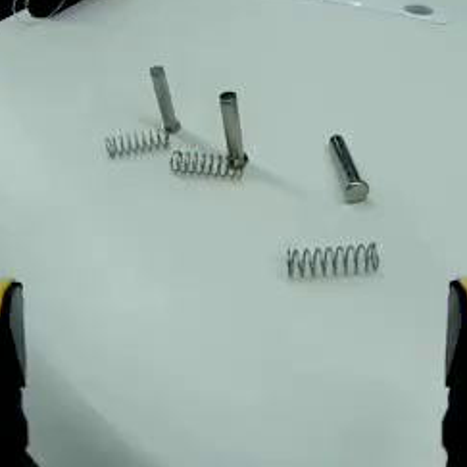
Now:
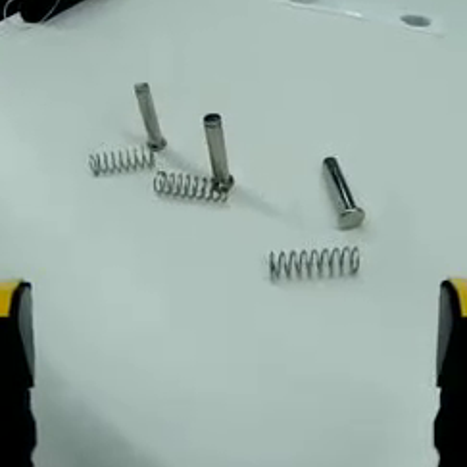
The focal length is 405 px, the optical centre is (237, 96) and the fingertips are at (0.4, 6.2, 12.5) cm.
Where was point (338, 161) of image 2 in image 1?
[344, 139]
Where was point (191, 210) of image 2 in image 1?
[205, 188]
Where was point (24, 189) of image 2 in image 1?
[38, 174]
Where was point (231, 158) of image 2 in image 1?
[245, 136]
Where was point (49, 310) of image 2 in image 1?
[49, 304]
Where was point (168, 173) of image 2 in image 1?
[184, 153]
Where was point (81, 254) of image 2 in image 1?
[96, 235]
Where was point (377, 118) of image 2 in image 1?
[382, 100]
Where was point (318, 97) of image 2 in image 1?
[324, 80]
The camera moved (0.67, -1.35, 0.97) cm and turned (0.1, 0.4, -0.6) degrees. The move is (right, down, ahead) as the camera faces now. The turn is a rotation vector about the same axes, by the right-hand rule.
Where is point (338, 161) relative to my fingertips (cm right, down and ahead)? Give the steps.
Same point in image 1: (344, 139)
Lens distortion: small
Corrected for the turn = (344, 139) rotated by (-0.1, -0.4, 0.6) degrees = (341, 141)
Shift in y = 141 - 161 = -20 px
Pixels from centre = 141 - 96 = 45 px
Depth = (focal length * move down - pixels from centre * move ahead) / shift = (405 * (-1.35) - 45 * 0.97) / (-20) = (-546.75 - 43.65) / (-20) = -590.4 / (-20) = 29.5 cm
Right of the camera ≈ 7.6 cm
Down from the camera ≈ 4.9 cm
Offset = (right, down, depth) - fingertips = (7.6, 4.9, 29.5) - (0.4, 6.2, 12.5) = (7.2, -1.3, 17.0) cm
Between the fingers? no
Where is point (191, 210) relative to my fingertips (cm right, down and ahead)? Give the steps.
Same point in image 1: (205, 188)
Lens distortion: too large to triangulate
Estimated depth ≈ 26.8 cm
Right of the camera ≈ -3.2 cm
Down from the camera ≈ 7.8 cm
Offset = (right, down, depth) - fingertips = (-3.2, 7.8, 26.8) - (0.4, 6.2, 12.5) = (-3.6, 1.6, 14.3) cm
Between the fingers? no
